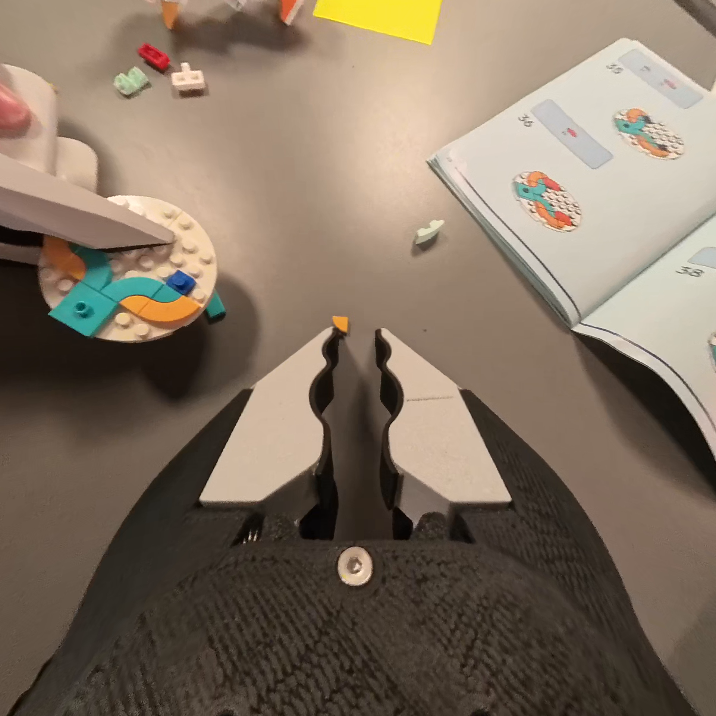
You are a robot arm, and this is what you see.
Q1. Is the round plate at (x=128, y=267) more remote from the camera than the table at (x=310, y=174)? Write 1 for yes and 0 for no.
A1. 0

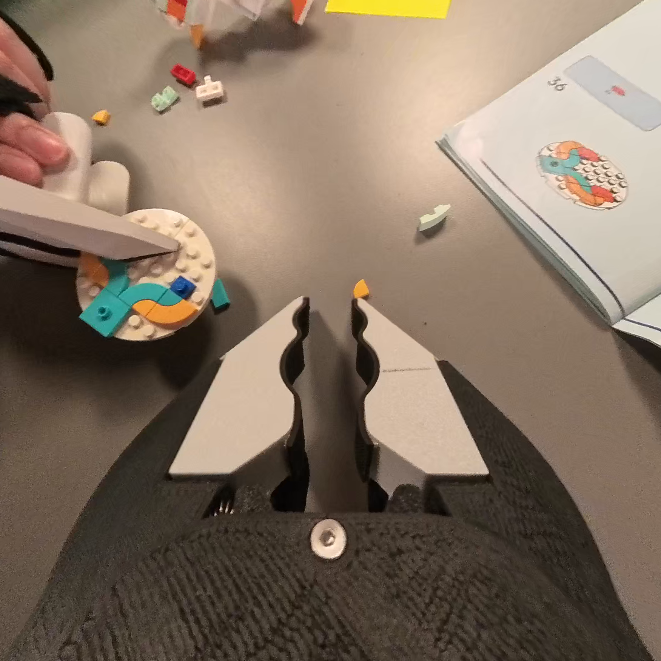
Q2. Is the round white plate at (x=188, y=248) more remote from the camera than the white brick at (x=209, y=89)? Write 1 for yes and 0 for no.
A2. 0

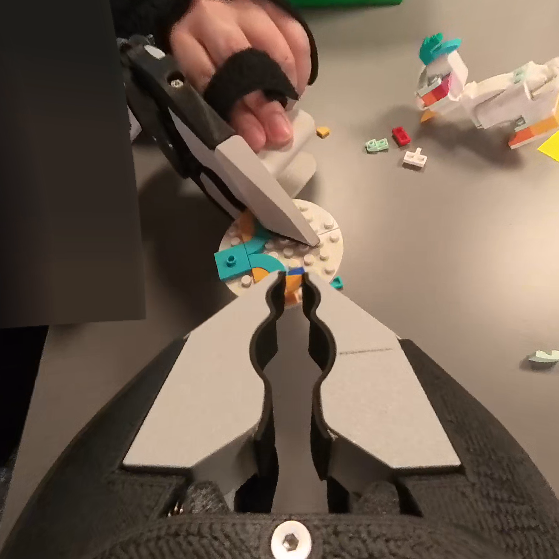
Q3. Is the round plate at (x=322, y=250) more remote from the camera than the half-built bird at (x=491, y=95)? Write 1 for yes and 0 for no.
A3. 0

